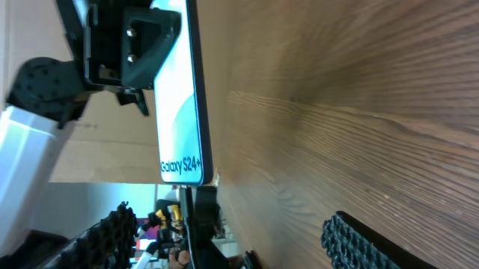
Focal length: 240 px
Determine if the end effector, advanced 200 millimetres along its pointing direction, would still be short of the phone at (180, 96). No
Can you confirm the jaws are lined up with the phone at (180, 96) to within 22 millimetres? No
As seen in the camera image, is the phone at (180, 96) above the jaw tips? Yes
